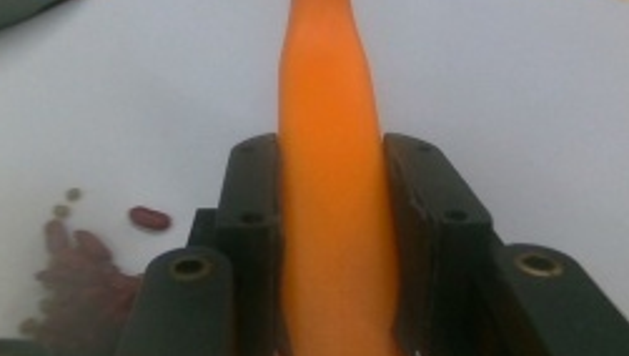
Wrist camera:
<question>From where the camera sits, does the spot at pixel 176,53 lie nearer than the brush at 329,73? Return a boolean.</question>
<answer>false</answer>
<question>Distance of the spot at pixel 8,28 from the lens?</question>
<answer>I'd say 26.4 cm.</answer>
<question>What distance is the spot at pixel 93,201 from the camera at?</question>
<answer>I'd estimate 20.6 cm.</answer>
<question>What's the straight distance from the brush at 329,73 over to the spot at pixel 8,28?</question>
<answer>Roughly 24.1 cm.</answer>
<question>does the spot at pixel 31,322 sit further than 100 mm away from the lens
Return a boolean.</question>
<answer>true</answer>
